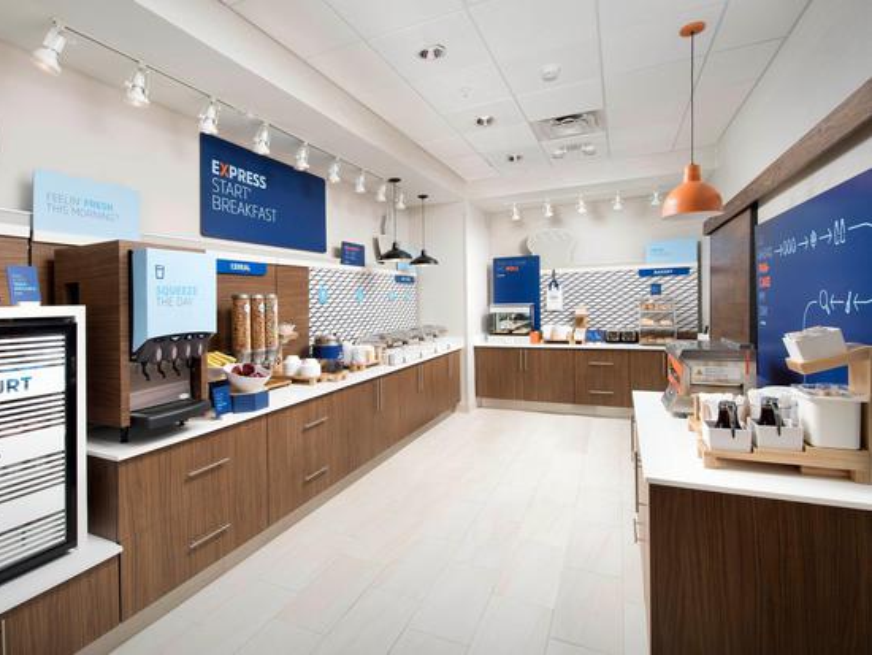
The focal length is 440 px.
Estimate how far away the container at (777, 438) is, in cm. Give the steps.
Endpoints: (752, 435), (803, 437)
Actual size ~ 19.8 cm
Apparent size = sqrt((803 - 752)**2 + (437 - 435)**2) = 51 px
Distance from the camera = focal length * actual size / apparent size = 440 * 19.8 / 51 = 170.8 cm
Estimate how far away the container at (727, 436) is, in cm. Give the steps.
Endpoints: (702, 434), (752, 442)
Actual size ~ 20.0 cm
Apparent size = sqrt((752 - 702)**2 + (442 - 434)**2) = 51 px
Distance from the camera = focal length * actual size / apparent size = 440 * 20.0 / 51 = 172.5 cm
